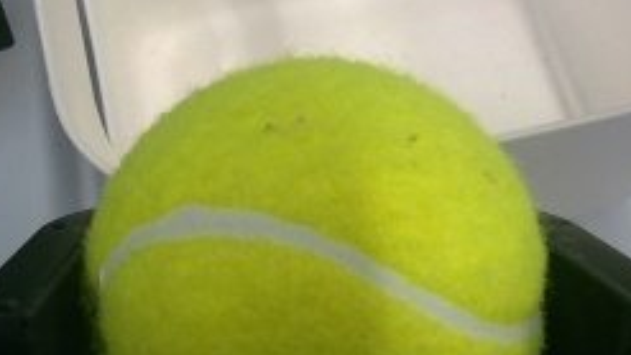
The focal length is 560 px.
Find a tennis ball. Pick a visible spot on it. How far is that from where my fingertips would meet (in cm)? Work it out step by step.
Where the fingertips would meet: pixel (306, 287), depth ~ 11.2 cm
Tennis ball: pixel (318, 249), depth ~ 6.0 cm
Forward = object depth - fingertip depth = 6.0 - 11.2 = -5.2 cm
Right of the fingertips ~ -0.3 cm
Down from the fingertips ~ -0.7 cm
Straight-line distance = sqrt(forward**2 + right**2 + down**2) = sqrt((-5.2)**2 + (-0.3)**2 + (-0.7)**2) = 5.3 cm
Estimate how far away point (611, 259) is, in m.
0.082
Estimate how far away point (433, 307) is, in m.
0.062
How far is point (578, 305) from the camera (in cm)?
8.1
